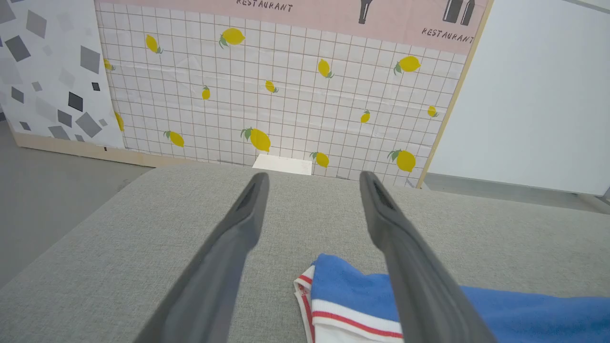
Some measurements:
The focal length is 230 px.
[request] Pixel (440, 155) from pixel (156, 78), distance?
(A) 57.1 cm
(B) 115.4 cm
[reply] (B) 115.4 cm
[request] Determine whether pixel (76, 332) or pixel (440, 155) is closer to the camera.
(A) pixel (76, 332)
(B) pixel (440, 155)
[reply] (A) pixel (76, 332)
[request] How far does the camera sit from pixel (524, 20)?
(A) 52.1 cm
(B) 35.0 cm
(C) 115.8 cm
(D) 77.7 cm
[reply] (D) 77.7 cm
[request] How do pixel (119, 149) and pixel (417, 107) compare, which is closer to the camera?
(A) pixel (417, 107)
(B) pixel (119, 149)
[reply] (A) pixel (417, 107)
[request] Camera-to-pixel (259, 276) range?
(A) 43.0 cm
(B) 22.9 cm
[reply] (B) 22.9 cm
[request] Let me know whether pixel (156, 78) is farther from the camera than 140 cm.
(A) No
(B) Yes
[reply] (A) No
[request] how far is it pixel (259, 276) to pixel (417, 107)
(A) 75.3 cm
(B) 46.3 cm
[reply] (A) 75.3 cm
